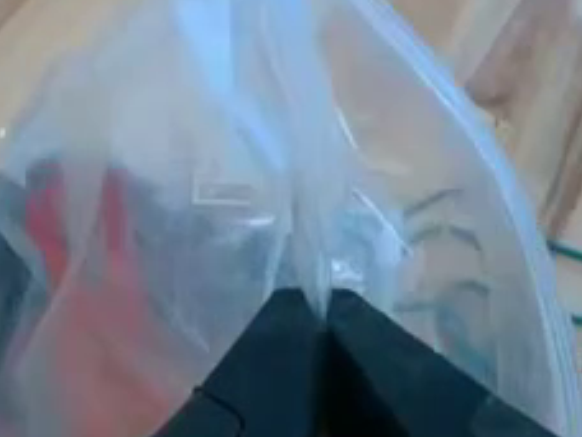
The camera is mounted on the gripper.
Q: Does the spot at pixel x=282, y=300 fall at a range of less than 4.6 centimetres from the camera? Yes or no?
A: No.
Q: Does the spot at pixel x=573, y=77 fall at a range of less than 20 centimetres from the camera? Yes or no?
A: No.
Q: Does the spot at pixel x=476, y=72 fall at a range of less than 90 centimetres from the camera? Yes or no?
A: Yes.
Q: Does the spot at pixel x=493, y=417 fall at a range of less than 3 centimetres from the camera? Yes or no?
A: No.
Q: Does the spot at pixel x=422, y=14 fall at a range of less than 20 centimetres from the camera? Yes or no?
A: No.
